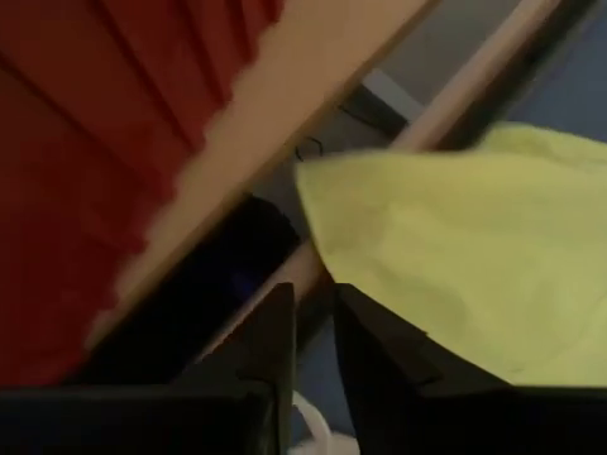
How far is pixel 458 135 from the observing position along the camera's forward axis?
27.2cm

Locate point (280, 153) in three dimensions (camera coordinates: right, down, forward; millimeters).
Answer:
(-14, -44, 245)

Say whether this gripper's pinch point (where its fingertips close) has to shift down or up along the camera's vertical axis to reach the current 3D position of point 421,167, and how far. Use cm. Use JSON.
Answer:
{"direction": "up", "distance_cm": 5.7}

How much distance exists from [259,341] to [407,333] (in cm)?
2.7

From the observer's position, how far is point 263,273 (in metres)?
0.25

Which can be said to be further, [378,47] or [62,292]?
[378,47]

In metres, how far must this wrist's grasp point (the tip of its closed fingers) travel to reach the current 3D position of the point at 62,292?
0.14

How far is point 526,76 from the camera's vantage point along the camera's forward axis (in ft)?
0.94

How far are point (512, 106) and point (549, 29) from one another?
6.2 centimetres

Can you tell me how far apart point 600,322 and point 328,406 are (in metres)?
0.17

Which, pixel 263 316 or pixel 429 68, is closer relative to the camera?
pixel 263 316

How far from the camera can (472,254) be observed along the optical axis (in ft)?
0.84

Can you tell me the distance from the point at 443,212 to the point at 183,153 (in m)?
0.16

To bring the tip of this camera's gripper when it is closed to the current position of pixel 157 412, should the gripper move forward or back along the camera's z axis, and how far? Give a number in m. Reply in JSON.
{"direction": "back", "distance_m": 0.075}

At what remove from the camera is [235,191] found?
237 millimetres

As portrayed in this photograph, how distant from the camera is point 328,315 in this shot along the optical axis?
25.0 cm

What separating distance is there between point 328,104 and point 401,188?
0.225 feet

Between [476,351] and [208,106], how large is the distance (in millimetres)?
210

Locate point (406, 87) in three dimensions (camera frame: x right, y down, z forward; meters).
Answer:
(0.069, -0.095, 0.280)

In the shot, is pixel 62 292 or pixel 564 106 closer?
pixel 62 292

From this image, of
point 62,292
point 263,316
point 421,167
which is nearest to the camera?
point 263,316

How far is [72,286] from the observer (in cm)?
18.8

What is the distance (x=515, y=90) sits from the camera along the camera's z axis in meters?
0.28

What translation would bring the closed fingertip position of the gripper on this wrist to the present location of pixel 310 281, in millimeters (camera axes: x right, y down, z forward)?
(-2, 12, 138)

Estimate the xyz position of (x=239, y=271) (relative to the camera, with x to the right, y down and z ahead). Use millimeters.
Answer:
(-40, 27, 253)

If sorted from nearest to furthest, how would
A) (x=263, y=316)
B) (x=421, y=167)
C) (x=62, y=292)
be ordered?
(x=263, y=316)
(x=62, y=292)
(x=421, y=167)

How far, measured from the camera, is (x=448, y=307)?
24.5 cm
